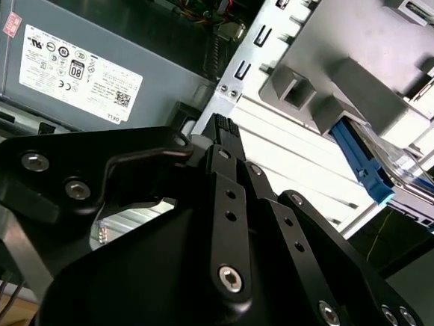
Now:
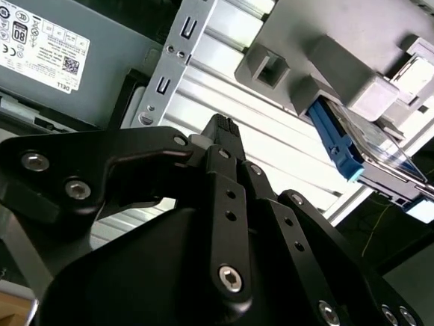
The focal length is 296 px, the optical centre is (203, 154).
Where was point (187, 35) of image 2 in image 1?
[240, 76]
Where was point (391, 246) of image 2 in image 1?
[395, 249]
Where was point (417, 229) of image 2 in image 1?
[419, 234]
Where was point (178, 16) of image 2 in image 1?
[234, 60]
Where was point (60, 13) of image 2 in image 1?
[116, 52]
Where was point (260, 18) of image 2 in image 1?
[285, 40]
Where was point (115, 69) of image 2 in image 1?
[164, 102]
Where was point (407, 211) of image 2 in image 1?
[432, 231]
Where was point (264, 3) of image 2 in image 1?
[290, 27]
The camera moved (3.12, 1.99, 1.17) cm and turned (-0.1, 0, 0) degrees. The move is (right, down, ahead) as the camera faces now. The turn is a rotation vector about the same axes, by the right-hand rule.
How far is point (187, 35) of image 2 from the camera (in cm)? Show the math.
Same point in image 1: (240, 76)
Lens distortion: small
Without the rotation = (240, 76) rotated by (0.1, 0, 0) degrees = (240, 75)
Parallax in x = 240 - 187 = 53 px
Pixels from centre = 240 - 203 = 37 px
Depth = (focal length × move right - pixels from centre × move ahead) / parallax = (296 × 3.12 - 37 × 1.17) / 53 = (923.52 - 43.29) / 53 = 880.23 / 53 = 16.6 cm
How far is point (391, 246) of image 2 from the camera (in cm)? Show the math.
Same point in image 1: (395, 249)
Lens distortion: small
Without the rotation = (395, 249) rotated by (0.1, 0, 0) degrees = (395, 248)
Parallax in x = 395 - 391 = 4 px, too small to triangulate
Depth by eye ≈ 164.8 cm
